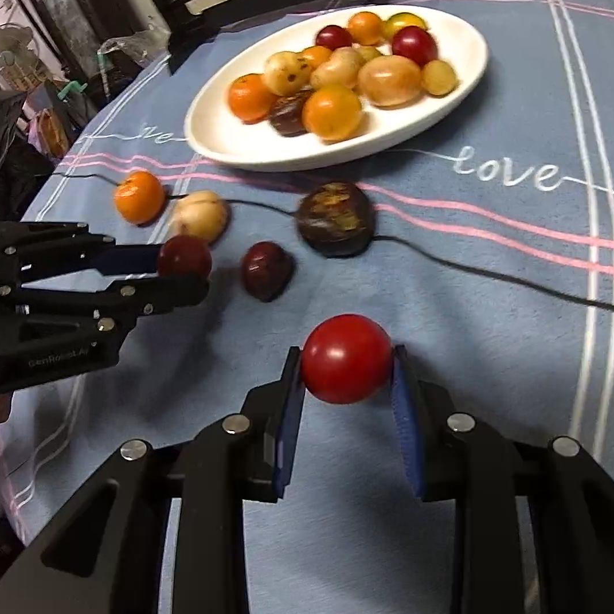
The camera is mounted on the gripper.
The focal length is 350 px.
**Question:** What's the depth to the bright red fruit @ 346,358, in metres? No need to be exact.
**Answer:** 0.10 m

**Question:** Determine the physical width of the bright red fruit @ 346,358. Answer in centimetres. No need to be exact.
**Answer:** 3 cm

